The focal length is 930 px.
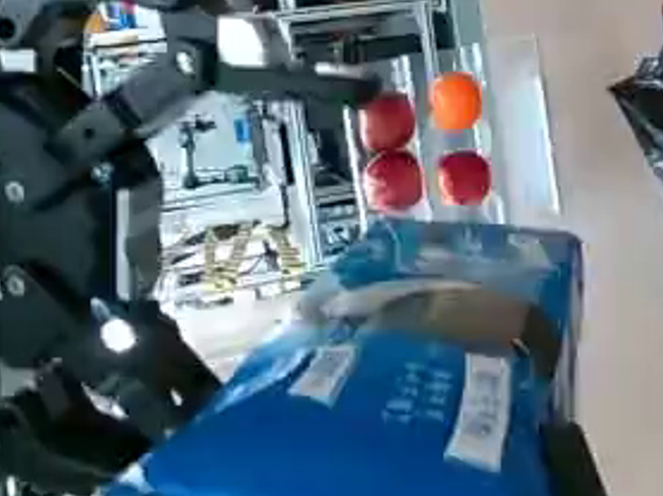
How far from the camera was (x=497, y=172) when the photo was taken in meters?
1.19

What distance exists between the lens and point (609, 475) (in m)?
1.16

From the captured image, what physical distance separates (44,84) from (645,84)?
0.60 metres

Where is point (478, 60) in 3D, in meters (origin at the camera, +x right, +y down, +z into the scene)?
(0.192, -0.246, 1.181)

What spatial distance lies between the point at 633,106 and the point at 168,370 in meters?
0.60

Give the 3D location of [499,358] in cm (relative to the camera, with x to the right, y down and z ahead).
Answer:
(3.0, 1.9, 16.2)

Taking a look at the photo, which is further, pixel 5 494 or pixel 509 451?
pixel 5 494

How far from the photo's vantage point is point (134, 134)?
0.25 meters

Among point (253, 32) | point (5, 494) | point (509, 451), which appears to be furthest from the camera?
point (5, 494)

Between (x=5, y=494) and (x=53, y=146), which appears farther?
(x=5, y=494)

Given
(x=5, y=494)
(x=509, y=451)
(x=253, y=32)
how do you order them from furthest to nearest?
(x=5, y=494) → (x=253, y=32) → (x=509, y=451)

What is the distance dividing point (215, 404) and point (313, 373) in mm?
17

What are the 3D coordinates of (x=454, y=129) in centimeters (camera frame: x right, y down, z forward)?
(15.6, -15.1, 115.5)

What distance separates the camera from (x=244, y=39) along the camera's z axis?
24.1 cm

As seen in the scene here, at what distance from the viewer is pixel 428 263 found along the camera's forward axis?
0.22 metres

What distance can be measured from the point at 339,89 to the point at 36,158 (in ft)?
0.27

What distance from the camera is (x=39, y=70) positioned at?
256 mm

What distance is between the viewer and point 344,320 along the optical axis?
0.18m

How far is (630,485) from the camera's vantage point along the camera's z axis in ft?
3.60

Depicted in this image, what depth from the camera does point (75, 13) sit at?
0.836 feet

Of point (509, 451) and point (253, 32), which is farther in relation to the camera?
point (253, 32)

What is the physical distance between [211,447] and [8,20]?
0.17 m
